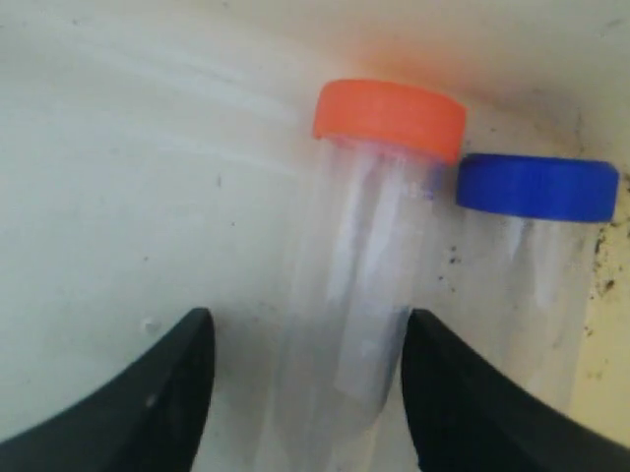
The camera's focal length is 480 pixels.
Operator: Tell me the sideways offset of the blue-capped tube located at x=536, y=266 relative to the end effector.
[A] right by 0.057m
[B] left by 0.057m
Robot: A
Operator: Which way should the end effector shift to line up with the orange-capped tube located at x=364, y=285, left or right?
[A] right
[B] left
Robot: A
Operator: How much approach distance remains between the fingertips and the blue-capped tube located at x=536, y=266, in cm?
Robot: 0.8cm
